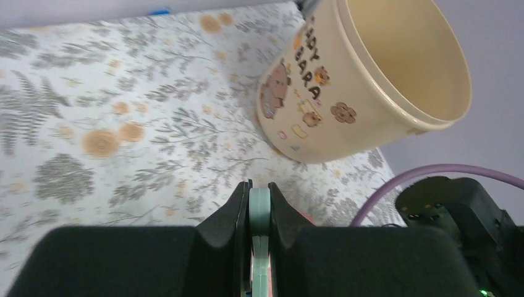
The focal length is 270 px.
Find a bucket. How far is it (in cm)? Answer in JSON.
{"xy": [371, 68], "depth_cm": 26.5}
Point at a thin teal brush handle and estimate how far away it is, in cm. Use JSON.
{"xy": [259, 216], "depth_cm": 11.1}
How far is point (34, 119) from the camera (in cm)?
32.1
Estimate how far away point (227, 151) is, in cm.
43.2
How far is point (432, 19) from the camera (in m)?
0.383
